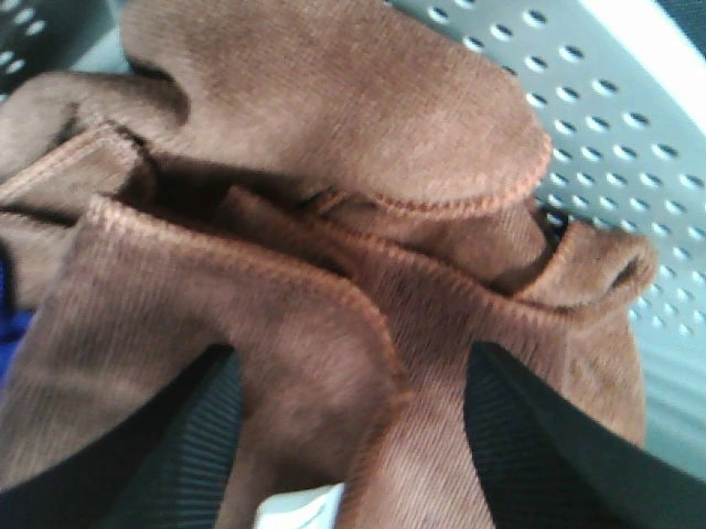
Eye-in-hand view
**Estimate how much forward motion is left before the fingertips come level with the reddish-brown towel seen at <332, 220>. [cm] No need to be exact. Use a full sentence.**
The reddish-brown towel seen at <332, 220> lies ahead of the gripper tips, along the gripper axis, by 4cm.

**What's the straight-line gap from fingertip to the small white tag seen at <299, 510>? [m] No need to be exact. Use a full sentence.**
The small white tag seen at <299, 510> lies roughly 0.03m from the fingertips.

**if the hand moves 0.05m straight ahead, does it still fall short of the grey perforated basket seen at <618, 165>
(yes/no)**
no

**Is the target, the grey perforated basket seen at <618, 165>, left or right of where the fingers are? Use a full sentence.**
The side of the gripper that the grey perforated basket seen at <618, 165> is on is the right.

